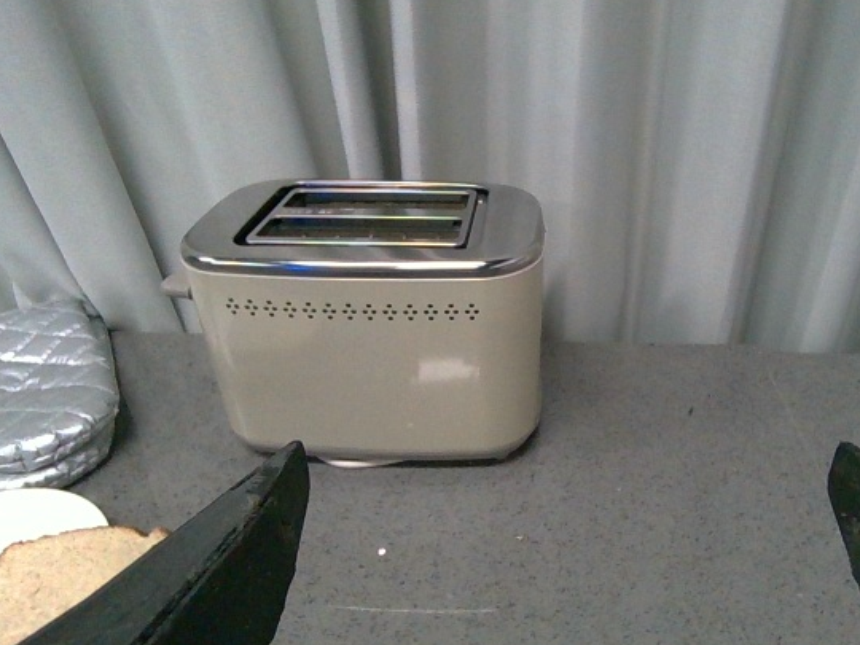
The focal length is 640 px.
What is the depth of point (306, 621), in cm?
38.4
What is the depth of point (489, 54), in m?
0.58
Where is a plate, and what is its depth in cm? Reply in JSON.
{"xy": [27, 515], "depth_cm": 44.7}
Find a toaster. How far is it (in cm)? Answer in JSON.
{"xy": [370, 309], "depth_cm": 41.7}
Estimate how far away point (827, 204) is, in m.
0.60
